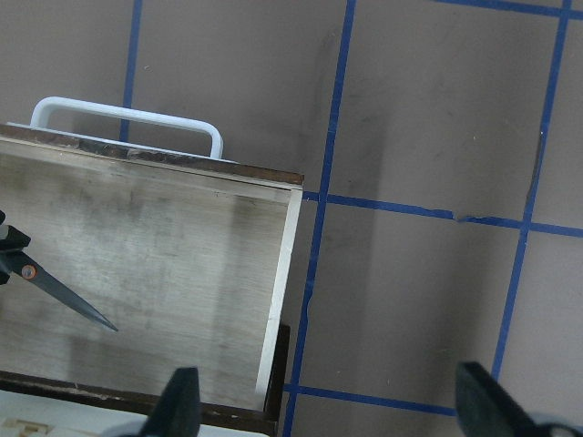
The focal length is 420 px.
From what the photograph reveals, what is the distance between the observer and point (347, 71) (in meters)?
0.48

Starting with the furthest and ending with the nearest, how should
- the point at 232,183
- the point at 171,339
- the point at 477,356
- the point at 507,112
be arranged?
1. the point at 477,356
2. the point at 507,112
3. the point at 171,339
4. the point at 232,183

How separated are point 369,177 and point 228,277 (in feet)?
0.68

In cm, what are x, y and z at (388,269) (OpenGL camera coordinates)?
(11.4, -5.8, -50.2)

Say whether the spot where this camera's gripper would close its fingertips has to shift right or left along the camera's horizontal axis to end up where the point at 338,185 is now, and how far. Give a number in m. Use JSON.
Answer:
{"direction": "right", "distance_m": 0.041}

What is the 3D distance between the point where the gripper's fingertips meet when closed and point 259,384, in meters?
0.20

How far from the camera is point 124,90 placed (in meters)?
0.49

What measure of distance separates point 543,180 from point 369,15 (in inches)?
10.74

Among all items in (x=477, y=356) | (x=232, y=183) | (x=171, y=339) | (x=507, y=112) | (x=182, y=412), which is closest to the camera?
(x=182, y=412)

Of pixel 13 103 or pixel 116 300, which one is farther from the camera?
pixel 13 103

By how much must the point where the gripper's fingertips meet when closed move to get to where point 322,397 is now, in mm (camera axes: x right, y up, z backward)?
(25, -162, -362)

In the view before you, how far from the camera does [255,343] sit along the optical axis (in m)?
0.39

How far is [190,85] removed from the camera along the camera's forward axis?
0.49 m

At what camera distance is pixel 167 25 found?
0.48 metres

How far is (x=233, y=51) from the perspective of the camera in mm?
483

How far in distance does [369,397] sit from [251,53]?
1.425 ft

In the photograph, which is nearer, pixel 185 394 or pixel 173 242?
pixel 185 394

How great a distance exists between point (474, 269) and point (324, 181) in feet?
0.67

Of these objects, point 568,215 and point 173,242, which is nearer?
point 173,242

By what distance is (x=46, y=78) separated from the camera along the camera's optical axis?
0.50 metres

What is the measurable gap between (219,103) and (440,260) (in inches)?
12.48

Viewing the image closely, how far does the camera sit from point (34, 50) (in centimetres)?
49.4

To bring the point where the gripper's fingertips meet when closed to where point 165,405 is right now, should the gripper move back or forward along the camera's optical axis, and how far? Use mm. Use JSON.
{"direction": "back", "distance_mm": 42}

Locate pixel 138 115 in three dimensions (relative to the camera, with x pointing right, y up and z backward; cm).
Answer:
(-13.1, 9.0, -36.0)

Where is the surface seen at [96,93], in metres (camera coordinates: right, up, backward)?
(-0.231, 0.149, -0.496)

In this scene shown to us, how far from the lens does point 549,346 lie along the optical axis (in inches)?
19.85

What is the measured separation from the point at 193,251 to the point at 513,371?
0.41 meters
